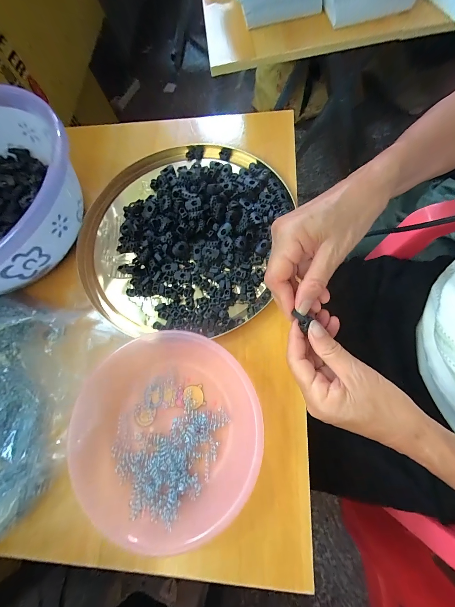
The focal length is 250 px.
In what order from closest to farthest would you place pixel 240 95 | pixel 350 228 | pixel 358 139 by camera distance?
pixel 350 228
pixel 358 139
pixel 240 95

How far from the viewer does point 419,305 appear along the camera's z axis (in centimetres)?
35.0

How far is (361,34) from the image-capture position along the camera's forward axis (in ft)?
1.23

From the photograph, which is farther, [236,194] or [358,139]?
[358,139]

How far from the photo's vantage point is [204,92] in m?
1.22

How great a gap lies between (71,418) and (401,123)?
1286 mm

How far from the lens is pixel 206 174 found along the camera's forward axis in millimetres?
348

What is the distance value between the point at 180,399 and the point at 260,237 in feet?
0.72

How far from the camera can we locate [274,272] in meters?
0.21

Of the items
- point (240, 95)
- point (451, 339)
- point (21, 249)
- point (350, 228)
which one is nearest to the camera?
point (350, 228)

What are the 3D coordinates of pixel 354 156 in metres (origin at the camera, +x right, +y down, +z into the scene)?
(0.502, -0.573, 0.945)

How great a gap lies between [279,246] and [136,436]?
25.1cm

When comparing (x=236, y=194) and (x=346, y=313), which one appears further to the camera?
(x=346, y=313)

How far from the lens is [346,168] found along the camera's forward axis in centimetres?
96.0

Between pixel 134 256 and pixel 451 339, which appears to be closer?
pixel 451 339

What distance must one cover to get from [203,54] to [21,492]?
1.62 metres

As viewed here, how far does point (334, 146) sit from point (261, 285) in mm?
915

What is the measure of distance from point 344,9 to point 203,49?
1102 millimetres

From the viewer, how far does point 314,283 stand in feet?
0.68

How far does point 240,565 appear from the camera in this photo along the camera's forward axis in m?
0.23

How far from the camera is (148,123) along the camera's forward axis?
0.42 meters

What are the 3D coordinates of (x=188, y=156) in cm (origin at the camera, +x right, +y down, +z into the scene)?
(-5.8, -22.7, 38.6)

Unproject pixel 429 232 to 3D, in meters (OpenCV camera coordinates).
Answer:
(0.297, -0.103, 0.347)
